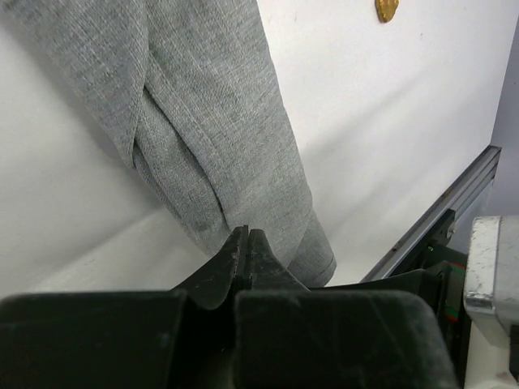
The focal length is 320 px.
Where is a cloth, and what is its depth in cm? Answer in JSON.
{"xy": [173, 74], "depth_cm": 12.7}
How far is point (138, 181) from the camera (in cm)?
15.5
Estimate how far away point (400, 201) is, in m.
0.38
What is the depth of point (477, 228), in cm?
12.4
